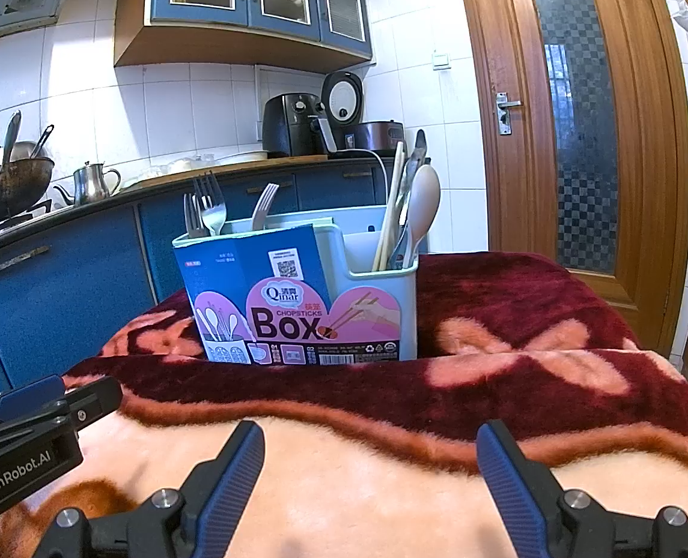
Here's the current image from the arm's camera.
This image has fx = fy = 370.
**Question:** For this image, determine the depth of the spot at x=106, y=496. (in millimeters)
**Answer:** about 150 mm

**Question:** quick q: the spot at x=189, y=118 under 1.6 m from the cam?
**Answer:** yes

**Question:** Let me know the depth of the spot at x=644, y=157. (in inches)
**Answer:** about 38.5 in

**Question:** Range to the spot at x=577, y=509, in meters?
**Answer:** about 0.056 m

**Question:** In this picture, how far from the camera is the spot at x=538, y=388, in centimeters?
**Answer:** about 20.1 cm

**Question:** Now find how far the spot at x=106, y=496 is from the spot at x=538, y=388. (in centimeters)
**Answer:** about 27.2 cm

